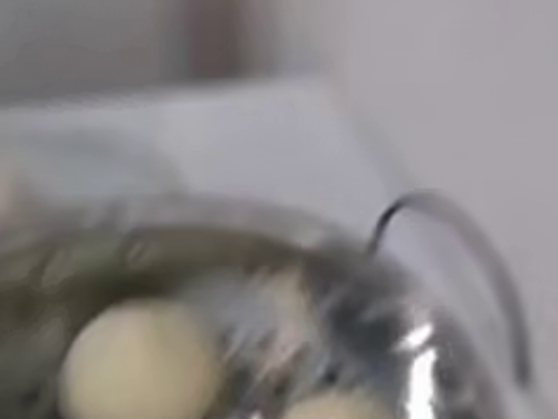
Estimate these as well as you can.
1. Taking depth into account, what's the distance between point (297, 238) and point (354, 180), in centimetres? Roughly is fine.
35 centimetres
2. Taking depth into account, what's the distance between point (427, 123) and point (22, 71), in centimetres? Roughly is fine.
72 centimetres
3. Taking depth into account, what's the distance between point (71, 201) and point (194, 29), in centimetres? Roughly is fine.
55 centimetres
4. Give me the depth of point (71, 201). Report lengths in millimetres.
731 millimetres
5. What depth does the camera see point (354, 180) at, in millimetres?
761 millimetres
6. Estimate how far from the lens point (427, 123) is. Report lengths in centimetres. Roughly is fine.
65 centimetres
